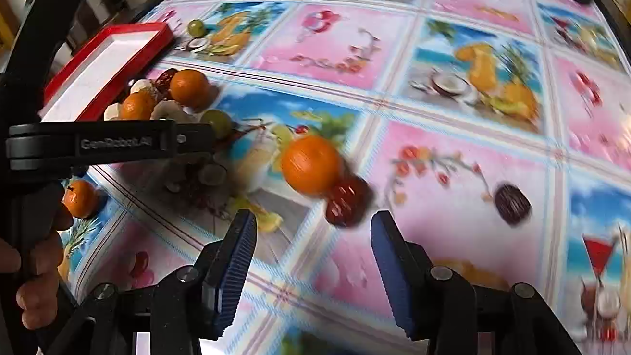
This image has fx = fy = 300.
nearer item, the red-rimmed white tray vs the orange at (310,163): The orange.
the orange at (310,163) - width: 4 cm.
